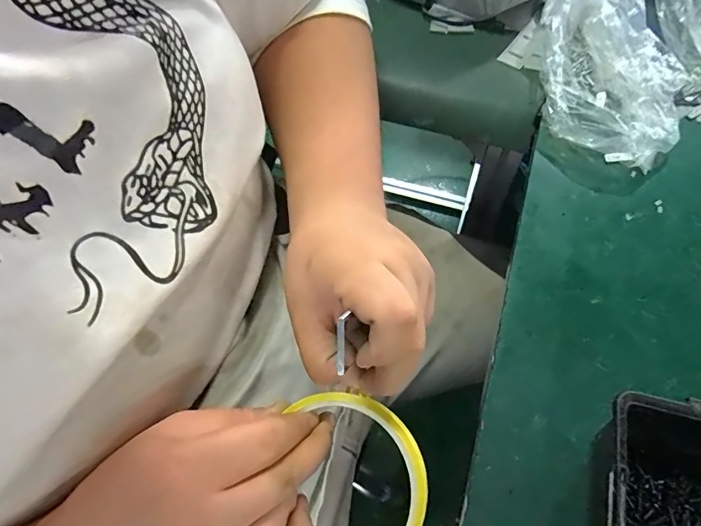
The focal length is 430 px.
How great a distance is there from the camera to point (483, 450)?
0.264 metres

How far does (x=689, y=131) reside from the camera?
364 mm

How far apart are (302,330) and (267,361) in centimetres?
7.1

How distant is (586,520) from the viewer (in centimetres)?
23.7

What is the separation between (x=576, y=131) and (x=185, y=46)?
31.1 cm

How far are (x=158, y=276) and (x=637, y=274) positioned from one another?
0.326m

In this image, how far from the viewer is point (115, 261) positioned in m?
0.203

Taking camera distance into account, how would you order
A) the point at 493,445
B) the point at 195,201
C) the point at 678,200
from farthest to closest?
the point at 678,200
the point at 493,445
the point at 195,201

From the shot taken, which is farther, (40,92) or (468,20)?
(468,20)

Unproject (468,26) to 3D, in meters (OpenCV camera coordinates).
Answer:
(0.121, -0.240, 0.425)

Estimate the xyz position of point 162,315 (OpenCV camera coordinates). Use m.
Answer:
(-0.094, 0.027, 0.230)

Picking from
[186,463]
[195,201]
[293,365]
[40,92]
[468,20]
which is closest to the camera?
[40,92]

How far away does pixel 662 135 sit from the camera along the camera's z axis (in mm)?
338

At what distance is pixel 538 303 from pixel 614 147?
0.161 m

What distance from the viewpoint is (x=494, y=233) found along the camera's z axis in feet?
1.803

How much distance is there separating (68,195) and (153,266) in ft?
0.146

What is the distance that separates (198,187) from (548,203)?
263mm

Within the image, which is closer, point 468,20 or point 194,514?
point 194,514

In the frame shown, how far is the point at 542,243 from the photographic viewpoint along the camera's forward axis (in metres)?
0.319

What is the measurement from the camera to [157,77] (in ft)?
0.657

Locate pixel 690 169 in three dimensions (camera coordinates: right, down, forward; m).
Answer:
(0.297, -0.082, 0.343)

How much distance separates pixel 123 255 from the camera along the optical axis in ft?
0.673
